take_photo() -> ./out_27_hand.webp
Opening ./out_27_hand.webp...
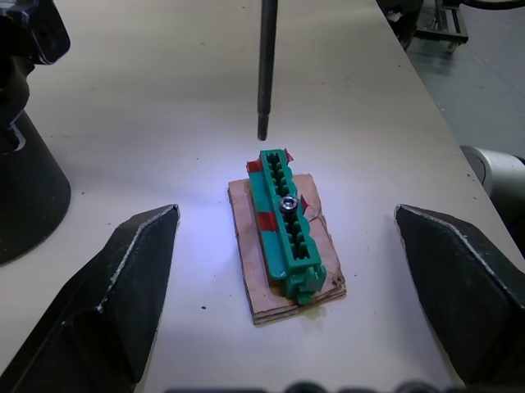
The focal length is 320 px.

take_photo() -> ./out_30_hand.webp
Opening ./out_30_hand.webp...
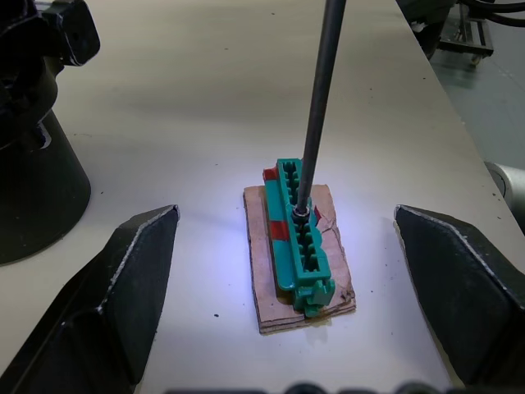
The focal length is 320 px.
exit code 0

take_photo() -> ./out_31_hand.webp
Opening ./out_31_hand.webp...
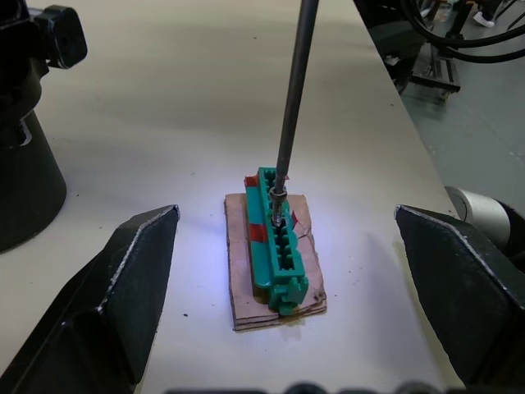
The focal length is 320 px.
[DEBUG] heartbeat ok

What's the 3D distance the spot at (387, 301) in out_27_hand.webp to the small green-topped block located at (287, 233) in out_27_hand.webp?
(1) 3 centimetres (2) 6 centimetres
1
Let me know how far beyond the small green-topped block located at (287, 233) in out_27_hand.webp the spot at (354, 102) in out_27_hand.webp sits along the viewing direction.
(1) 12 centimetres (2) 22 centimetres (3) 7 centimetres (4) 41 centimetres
3
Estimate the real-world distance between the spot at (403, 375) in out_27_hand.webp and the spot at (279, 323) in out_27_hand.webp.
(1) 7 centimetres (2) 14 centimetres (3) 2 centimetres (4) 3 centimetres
4
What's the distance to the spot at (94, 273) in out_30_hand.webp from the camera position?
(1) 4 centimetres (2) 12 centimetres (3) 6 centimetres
3
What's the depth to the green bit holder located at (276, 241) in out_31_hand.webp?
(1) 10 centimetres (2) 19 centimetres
1
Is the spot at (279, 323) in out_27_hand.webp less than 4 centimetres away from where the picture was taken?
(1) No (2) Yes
1
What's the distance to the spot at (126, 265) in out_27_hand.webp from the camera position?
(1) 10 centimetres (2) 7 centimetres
2
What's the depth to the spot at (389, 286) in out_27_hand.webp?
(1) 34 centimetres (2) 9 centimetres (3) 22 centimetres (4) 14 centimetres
2
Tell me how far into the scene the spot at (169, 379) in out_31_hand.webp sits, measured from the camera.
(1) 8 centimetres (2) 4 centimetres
1
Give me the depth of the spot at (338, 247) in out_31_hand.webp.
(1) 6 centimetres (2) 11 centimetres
2
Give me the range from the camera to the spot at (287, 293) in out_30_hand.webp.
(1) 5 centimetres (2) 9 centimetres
2
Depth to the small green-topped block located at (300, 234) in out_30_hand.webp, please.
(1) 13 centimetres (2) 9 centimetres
2
